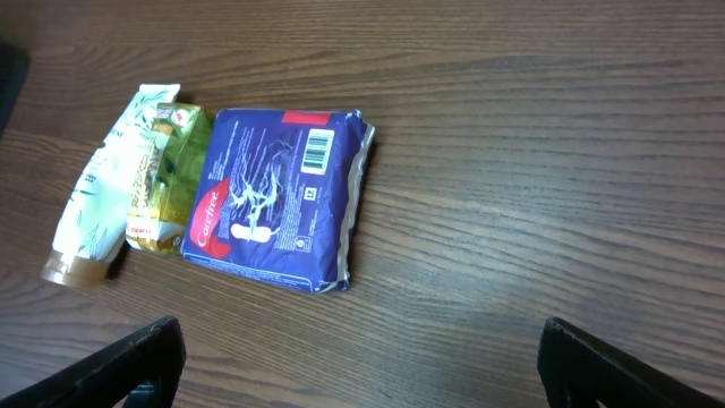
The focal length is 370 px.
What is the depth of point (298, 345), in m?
0.290
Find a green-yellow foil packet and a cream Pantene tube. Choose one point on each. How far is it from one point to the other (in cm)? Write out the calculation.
Green-yellow foil packet: at (179, 135), depth ≈ 31.6 cm
Cream Pantene tube: at (88, 238), depth ≈ 31.2 cm
Difference across the image ≈ 11.7 cm
Depth difference = 31.6 − 31.2 = 0.4 cm
Distance = √(difference across the image² + depth difference²) = √(11.7² + 0.4²) = 11.7 cm
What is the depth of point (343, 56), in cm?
33.4
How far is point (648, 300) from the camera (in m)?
0.224
